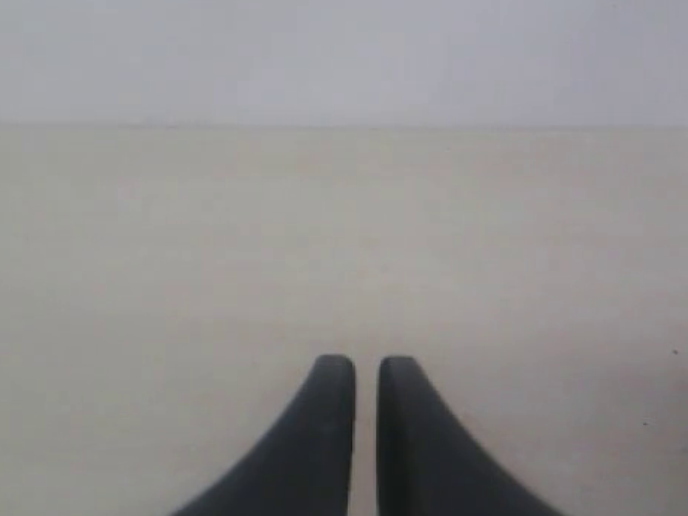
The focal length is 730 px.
Operator: Need depth of the point at (45,464) from the camera.
Options: 35.8 cm | 16.4 cm
Robot: 35.8 cm
Operator: Estimate how far from the lens the point at (223,461) is.
Options: 67.5 cm | 18.6 cm | 35.4 cm | 128.7 cm
Robot: 35.4 cm
Operator: Is the point at (187,266) at less than 100 cm from the camera?
Options: No | Yes
Robot: Yes
Operator: So how much further back is the point at (673,176) than the point at (557,421), then?
Options: 21.8 cm | 33.3 cm
Robot: 21.8 cm
Operator: What is the depth value of the point at (281,473)?
Options: 4.9 cm | 12.9 cm | 7.9 cm
Robot: 7.9 cm
Operator: Range to the point at (32,194)?
Options: 31.6 cm | 110.3 cm | 59.0 cm | 206.3 cm
Robot: 59.0 cm
